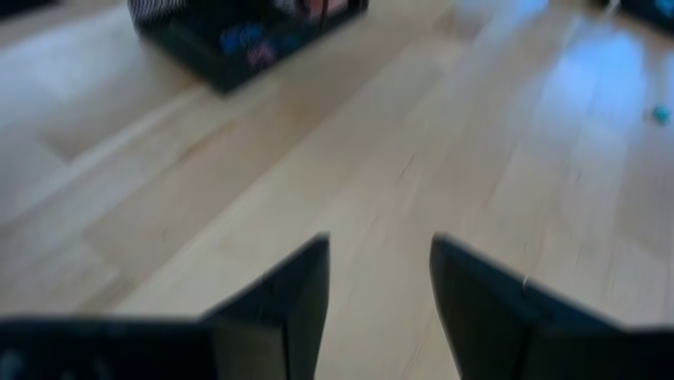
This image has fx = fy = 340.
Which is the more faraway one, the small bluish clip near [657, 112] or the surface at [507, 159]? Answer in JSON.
{"result": "small bluish clip near [657, 112]"}
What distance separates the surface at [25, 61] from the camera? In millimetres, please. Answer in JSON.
{"result_mm": 241}
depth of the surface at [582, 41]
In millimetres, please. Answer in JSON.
{"result_mm": 442}
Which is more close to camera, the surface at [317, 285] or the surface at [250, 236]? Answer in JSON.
{"result": "surface at [317, 285]"}
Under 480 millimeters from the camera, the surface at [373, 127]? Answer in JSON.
{"result": true}
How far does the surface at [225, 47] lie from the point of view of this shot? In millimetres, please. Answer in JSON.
{"result_mm": 279}
